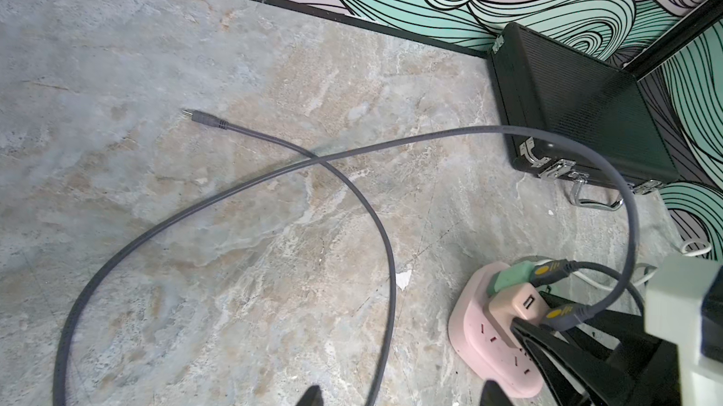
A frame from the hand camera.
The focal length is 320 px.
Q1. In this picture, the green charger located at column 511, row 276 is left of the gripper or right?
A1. Going by the photo, right.

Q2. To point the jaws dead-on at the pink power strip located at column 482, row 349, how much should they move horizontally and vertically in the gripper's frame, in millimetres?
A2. Move the gripper 70 mm to the right and 137 mm down.

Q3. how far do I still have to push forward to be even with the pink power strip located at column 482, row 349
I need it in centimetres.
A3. Around 13.4 cm to go.

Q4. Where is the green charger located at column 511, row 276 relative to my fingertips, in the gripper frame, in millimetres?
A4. Using the gripper's own axes, the move from the fingertips to the green charger located at column 511, row 276 is 98 mm to the right, 88 mm down and 167 mm forward.

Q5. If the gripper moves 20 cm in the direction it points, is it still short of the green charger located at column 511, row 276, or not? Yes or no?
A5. No

